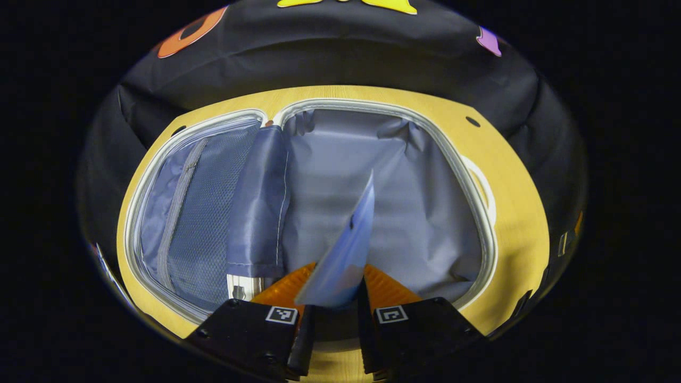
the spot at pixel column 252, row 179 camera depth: 4.4 inches
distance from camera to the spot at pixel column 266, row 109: 11.2 inches
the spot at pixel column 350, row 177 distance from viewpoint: 7.6 inches
